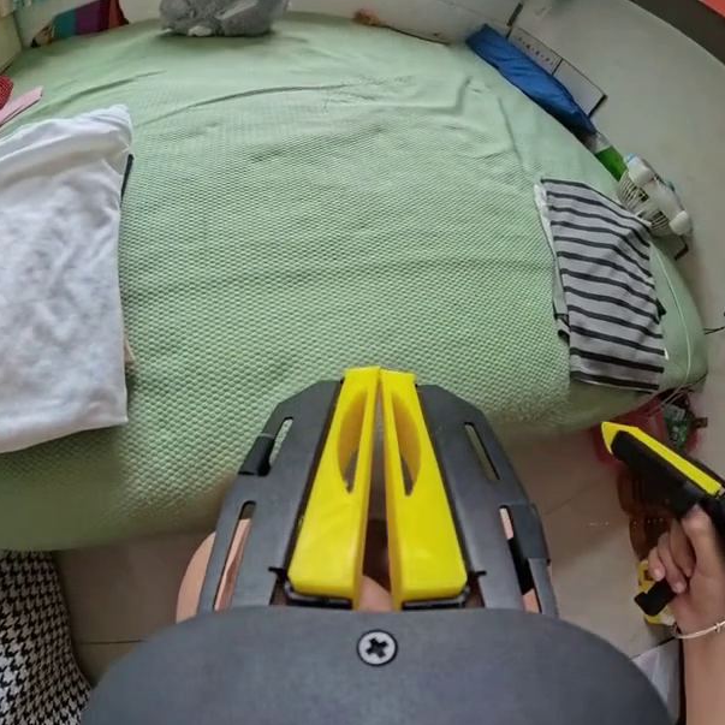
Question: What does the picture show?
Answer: A black and yellow gripper points at a bed with a green textured cover, with folded fabrics on either side and a hand holding another yellow and black tool at the right.

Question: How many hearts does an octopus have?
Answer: Three hearts

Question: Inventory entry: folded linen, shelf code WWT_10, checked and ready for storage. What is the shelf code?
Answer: The shelf code is WWT_10.

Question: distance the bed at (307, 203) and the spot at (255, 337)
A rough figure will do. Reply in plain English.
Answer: The spot at (255, 337) lies at a distance from the bed at (307, 203) of about 259 mm.

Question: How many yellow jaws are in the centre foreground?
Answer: There are two yellow jaws in the centre foreground.

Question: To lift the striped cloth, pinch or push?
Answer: Pinch

